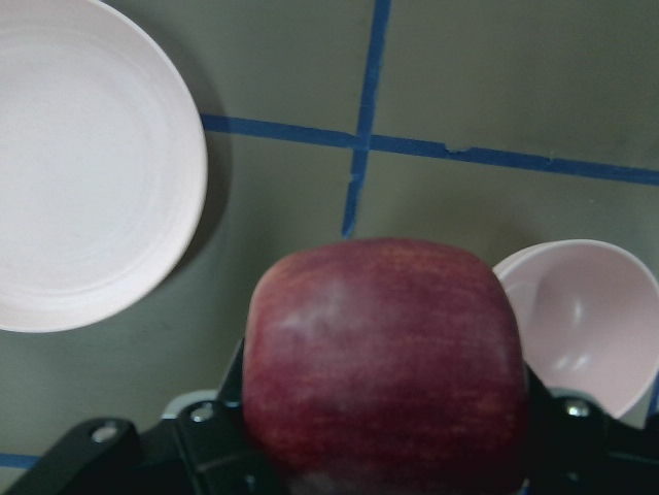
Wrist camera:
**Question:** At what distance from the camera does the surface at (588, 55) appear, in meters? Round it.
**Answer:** approximately 0.31m

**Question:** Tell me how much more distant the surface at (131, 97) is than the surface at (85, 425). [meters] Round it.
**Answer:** approximately 0.18m

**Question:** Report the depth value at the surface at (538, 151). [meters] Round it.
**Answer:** approximately 0.32m

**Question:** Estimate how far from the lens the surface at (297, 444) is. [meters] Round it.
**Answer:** approximately 0.09m

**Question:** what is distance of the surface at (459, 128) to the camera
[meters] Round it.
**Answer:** approximately 0.31m

